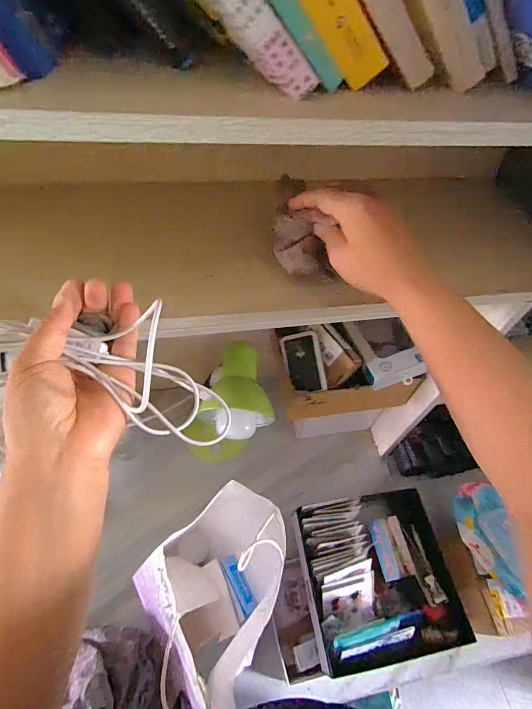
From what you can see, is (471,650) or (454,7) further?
(471,650)

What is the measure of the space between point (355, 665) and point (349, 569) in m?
0.119

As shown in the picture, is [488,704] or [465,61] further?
[488,704]

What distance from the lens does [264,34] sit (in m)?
0.200

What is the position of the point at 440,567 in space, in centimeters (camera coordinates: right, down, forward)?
(28.4, 34.6, 59.1)

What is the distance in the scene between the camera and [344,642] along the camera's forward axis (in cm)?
51.1

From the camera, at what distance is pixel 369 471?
77.5 centimetres

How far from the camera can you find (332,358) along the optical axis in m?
0.586

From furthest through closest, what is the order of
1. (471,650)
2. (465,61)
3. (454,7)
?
(471,650) > (465,61) > (454,7)

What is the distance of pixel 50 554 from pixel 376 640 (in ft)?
1.668

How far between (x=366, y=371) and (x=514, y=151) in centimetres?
35.7

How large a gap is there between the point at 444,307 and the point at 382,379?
291 mm

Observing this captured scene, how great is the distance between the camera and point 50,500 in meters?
0.217

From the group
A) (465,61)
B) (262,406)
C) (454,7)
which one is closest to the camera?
(454,7)

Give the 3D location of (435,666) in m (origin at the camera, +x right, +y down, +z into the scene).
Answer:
(0.278, 0.511, 0.595)

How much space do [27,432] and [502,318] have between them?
1.670 ft

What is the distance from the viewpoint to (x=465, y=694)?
0.565 metres

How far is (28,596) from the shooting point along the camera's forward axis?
22.1cm

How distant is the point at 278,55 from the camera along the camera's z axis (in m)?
0.208

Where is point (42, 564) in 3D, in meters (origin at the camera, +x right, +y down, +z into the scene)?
(-0.136, 0.128, 0.221)

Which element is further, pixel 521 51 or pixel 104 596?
pixel 104 596

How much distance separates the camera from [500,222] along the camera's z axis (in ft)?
1.689

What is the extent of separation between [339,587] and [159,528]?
0.360m
